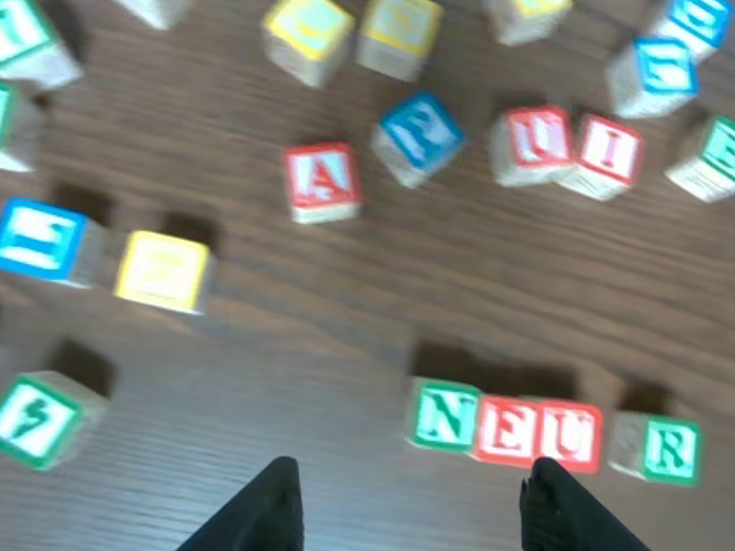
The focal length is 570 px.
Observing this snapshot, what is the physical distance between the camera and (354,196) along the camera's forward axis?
0.871 ft

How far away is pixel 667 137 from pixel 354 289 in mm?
203

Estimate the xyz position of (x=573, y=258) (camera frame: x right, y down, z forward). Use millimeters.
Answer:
(113, -9, 305)

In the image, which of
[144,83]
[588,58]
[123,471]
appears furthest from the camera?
[588,58]

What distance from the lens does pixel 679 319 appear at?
0.31 m

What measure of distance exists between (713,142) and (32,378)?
345 millimetres

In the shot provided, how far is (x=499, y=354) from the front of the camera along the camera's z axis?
294 mm

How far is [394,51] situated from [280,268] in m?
0.12

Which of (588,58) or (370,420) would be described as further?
(588,58)

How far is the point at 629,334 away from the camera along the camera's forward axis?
0.30m

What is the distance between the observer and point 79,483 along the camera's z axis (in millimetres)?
266

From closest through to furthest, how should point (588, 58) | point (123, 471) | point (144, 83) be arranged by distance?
1. point (123, 471)
2. point (144, 83)
3. point (588, 58)

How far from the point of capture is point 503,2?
29.9 cm

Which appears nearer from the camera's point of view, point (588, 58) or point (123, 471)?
point (123, 471)

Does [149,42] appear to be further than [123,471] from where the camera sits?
Yes

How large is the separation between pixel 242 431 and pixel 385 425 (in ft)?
0.23

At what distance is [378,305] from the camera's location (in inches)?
11.43

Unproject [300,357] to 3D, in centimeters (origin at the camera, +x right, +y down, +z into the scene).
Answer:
(-3.3, 4.1, 28.3)

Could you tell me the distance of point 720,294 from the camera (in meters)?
0.31

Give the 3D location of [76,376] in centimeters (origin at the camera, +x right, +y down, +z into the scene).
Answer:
(-13.4, 4.7, 27.1)

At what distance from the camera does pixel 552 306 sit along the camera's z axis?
0.984 ft

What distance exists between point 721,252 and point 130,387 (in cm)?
32.6

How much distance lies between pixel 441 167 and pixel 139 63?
16.1 centimetres
